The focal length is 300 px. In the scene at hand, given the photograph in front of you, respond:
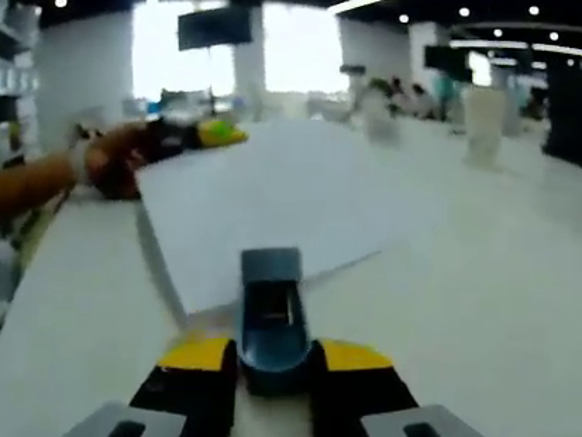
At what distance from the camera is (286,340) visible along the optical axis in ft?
0.348

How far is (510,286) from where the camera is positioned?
0.151m

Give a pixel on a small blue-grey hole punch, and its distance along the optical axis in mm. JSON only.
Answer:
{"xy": [272, 316], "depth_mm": 115}

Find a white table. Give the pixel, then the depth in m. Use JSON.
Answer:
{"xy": [506, 300], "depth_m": 0.141}

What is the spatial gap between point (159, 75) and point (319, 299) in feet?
15.630

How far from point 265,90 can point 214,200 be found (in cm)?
499.8

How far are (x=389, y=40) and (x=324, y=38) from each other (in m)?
1.726

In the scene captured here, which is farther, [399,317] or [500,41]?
[500,41]

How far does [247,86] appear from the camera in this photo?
14.913 ft

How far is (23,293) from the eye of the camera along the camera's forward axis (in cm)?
14.4

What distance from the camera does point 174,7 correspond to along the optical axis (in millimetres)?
3594

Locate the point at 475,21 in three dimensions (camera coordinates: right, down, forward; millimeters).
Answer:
(3870, -3889, 4235)

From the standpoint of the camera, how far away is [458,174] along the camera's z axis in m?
0.383

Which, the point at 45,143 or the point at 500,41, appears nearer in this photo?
the point at 45,143

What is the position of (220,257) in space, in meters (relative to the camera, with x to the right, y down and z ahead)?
(-0.042, 0.024, 0.176)

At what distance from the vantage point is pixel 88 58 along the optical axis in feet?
10.634

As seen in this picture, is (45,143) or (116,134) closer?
(116,134)

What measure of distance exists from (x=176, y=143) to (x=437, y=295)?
0.268 metres

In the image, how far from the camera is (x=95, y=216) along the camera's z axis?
0.899 feet
